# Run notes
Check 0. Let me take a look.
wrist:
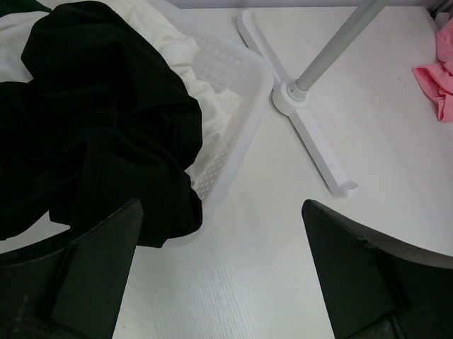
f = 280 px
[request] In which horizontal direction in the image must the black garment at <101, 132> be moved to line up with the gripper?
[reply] right
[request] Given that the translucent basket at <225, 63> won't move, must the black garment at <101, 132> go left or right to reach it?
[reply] right
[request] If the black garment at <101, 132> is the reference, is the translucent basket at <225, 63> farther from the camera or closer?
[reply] farther
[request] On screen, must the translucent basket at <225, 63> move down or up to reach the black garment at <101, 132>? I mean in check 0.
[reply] down
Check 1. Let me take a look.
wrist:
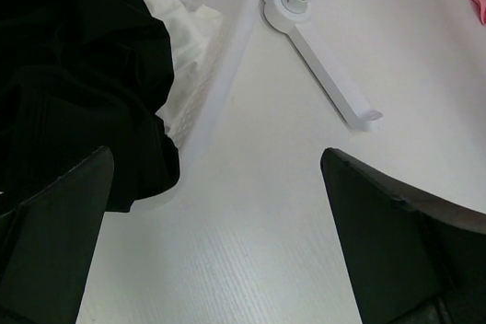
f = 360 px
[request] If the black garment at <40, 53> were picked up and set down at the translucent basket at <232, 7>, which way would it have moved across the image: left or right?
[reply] right
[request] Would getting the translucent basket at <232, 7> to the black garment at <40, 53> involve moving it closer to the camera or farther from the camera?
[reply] closer
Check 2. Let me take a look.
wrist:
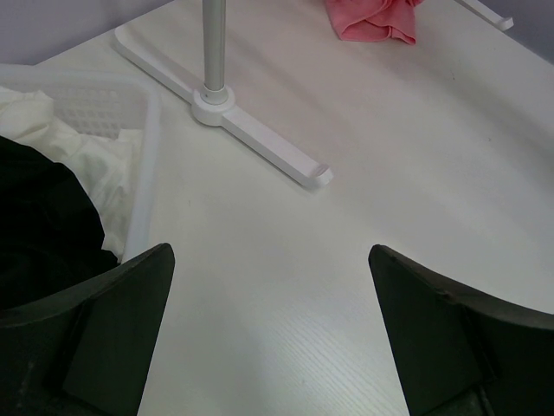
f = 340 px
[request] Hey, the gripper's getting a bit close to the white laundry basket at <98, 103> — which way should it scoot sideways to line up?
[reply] left
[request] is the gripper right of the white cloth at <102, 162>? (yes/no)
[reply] Yes
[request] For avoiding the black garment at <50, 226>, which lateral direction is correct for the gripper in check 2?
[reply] right
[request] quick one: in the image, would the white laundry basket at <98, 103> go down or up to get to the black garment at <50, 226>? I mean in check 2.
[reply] down
